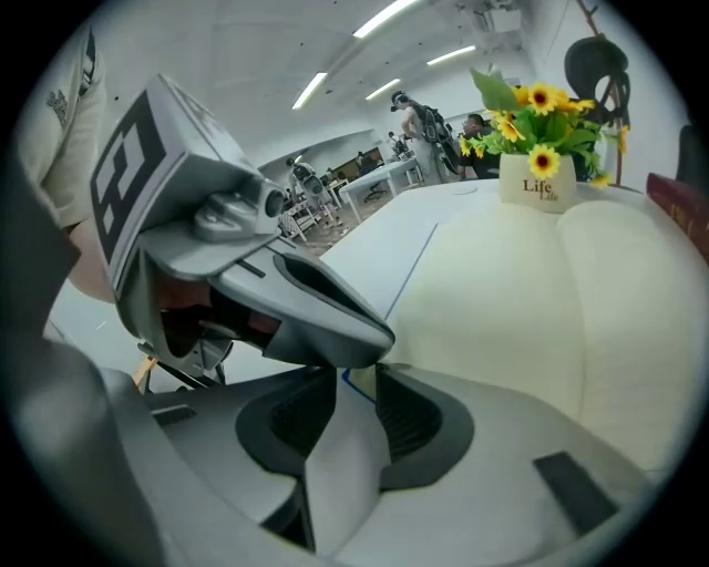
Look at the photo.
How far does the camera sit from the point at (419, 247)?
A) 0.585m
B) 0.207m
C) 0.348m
B)

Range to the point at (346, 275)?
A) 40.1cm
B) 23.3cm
B)

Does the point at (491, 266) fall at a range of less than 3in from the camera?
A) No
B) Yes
A)

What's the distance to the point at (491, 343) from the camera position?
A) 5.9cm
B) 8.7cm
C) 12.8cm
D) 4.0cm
B)

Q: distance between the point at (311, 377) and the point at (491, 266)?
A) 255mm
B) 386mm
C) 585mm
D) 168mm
D)

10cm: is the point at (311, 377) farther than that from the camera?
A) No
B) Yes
A)

